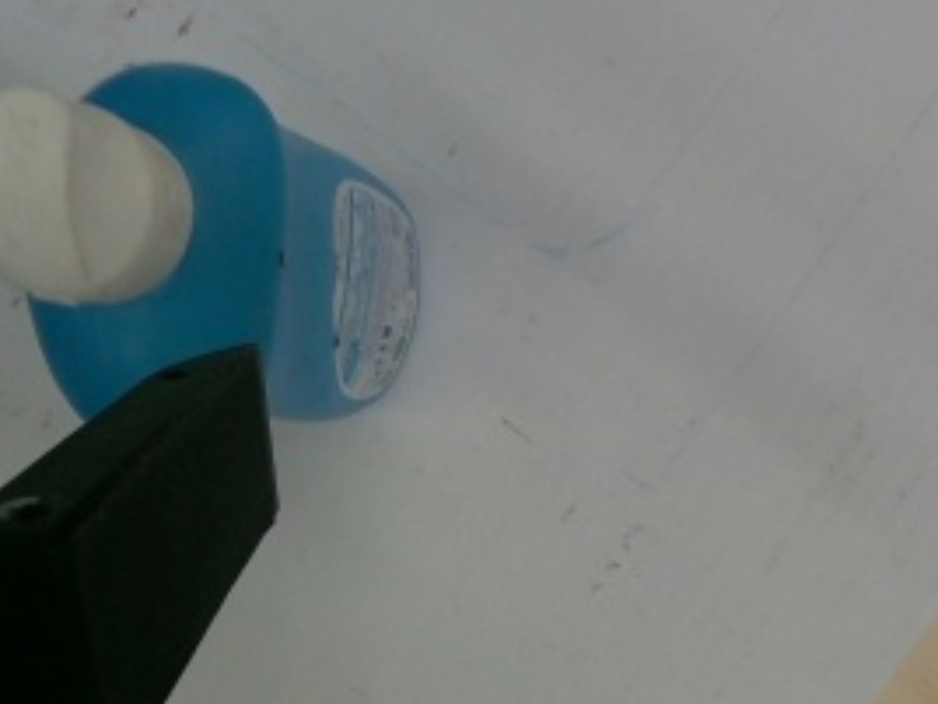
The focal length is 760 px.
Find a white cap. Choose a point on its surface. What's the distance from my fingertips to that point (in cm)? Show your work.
Where the fingertips would meet: pixel (604, 376), depth ~ 11.2 cm
White cap: pixel (78, 190), depth ~ 12.2 cm
Forward = object depth - fingertip depth = 12.2 - 11.2 = 1.0 cm
Right of the fingertips ~ -8.4 cm
Down from the fingertips ~ -2.9 cm
Total distance = sqrt(forward**2 + right**2 + down**2) = sqrt(1.0**2 + (-8.4)**2 + (-2.9)**2) = 8.9 cm
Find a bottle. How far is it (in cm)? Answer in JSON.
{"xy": [194, 236], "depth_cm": 14.5}
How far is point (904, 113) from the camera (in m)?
0.31
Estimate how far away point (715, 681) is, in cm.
30.7
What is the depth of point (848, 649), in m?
0.31
